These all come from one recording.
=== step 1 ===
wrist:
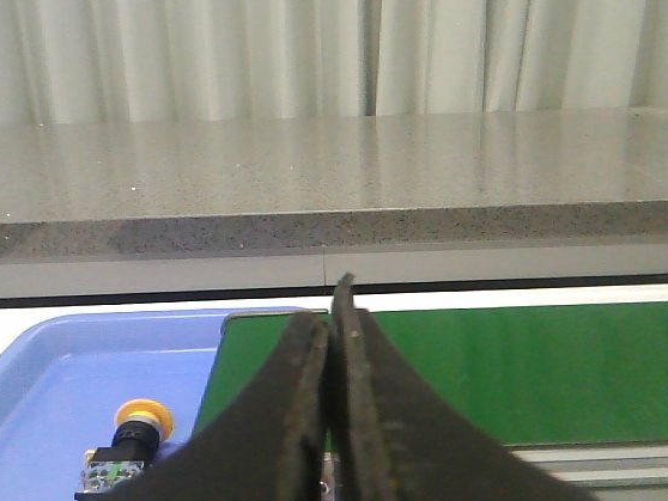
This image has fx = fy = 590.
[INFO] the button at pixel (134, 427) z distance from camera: 0.390 metres
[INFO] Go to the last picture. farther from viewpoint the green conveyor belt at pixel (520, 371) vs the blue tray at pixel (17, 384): the blue tray
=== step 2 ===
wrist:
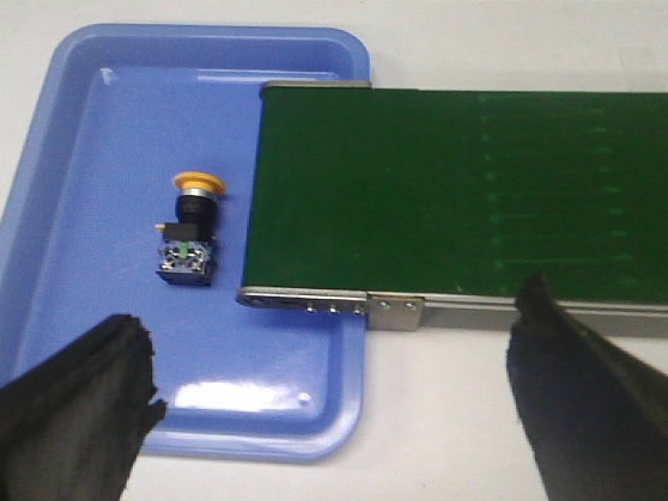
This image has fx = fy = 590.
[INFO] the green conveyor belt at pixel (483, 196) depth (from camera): 0.373 metres
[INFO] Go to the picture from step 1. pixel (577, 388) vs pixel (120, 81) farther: pixel (120, 81)
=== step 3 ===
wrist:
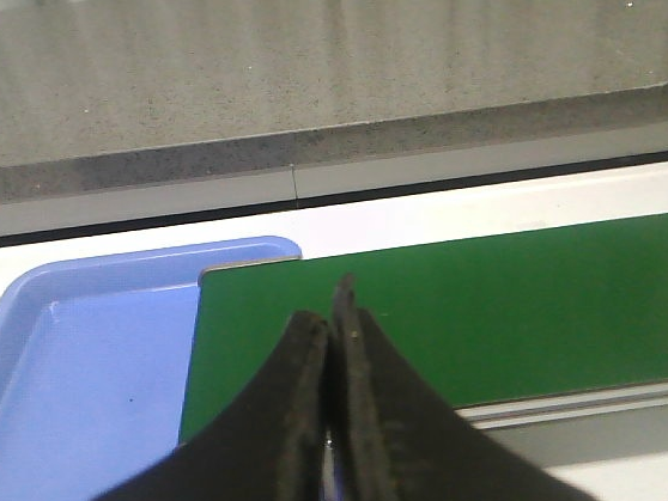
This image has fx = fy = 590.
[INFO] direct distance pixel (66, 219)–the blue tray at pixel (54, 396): 0.229 metres
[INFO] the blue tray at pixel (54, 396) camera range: 0.458 metres
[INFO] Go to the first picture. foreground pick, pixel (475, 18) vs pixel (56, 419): pixel (56, 419)
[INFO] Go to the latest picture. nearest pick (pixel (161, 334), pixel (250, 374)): pixel (250, 374)
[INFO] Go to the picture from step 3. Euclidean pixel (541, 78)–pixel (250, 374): 0.449 metres
